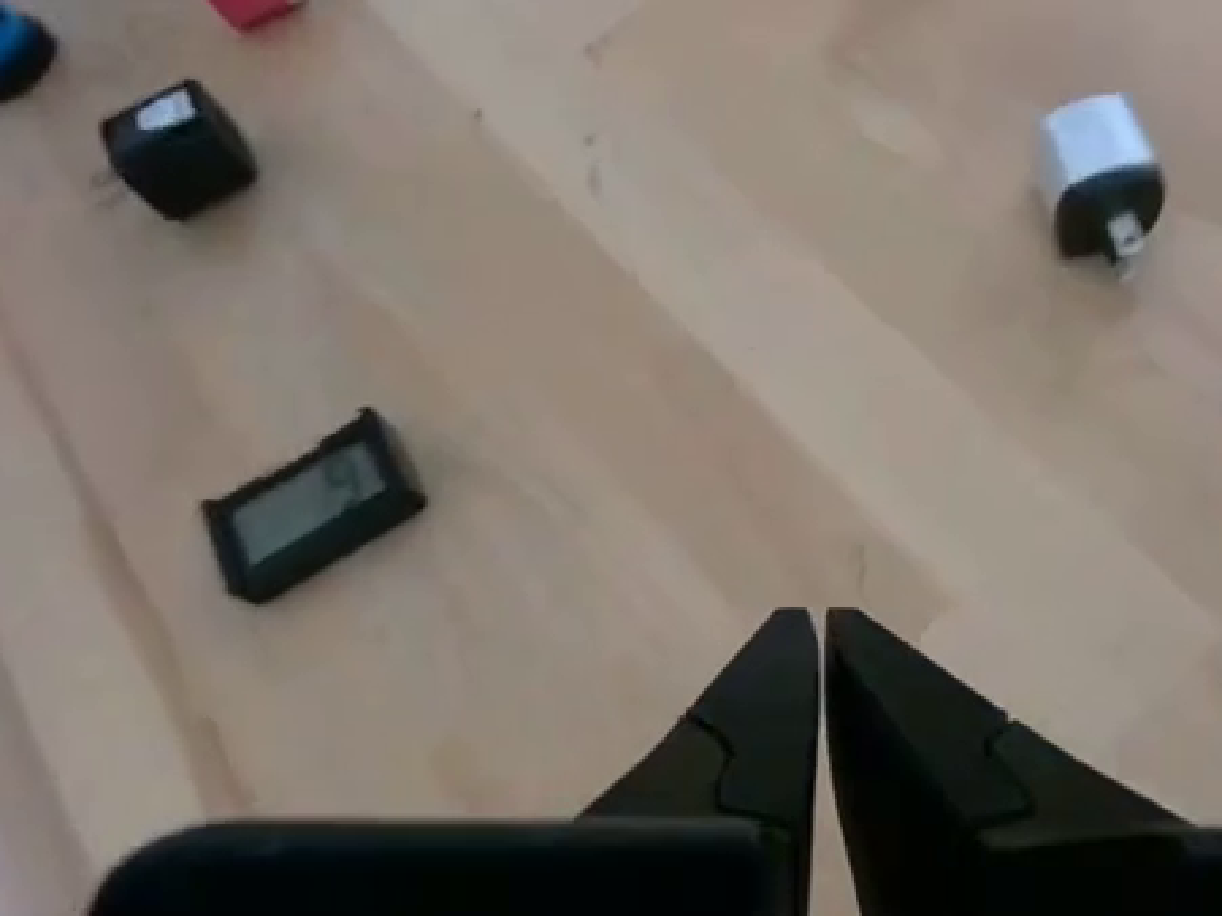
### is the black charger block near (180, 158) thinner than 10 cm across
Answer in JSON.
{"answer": true}

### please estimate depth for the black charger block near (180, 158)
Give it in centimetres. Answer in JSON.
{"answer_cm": 31.7}

